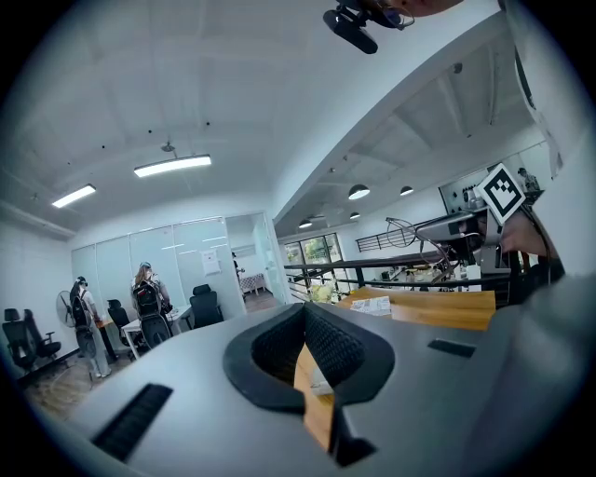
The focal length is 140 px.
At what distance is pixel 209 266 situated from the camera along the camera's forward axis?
8.175ft

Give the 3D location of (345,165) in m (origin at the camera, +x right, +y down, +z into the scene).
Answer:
(1.510, -2.336, 4.189)

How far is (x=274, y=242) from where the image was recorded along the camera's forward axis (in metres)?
3.221

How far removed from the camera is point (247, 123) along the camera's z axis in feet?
6.814

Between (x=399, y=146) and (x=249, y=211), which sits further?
(x=399, y=146)

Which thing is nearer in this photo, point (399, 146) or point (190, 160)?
point (190, 160)

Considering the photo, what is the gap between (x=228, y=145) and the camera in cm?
236.9

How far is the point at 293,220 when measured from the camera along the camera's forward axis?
634.2 cm

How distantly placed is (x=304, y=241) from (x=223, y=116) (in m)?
6.281

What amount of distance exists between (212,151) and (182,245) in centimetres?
199.5

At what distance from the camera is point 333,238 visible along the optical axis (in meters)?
8.352

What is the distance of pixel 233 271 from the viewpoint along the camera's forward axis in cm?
268.9

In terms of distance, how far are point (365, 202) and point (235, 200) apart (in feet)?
20.688

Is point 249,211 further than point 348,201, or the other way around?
point 348,201

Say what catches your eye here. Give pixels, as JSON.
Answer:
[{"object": "glasses", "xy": [403, 231]}]

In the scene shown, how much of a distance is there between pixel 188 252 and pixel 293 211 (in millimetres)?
4644

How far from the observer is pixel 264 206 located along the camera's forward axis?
3.279m

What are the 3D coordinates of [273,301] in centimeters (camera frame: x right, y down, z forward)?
(-77.1, 189.5, 386.7)
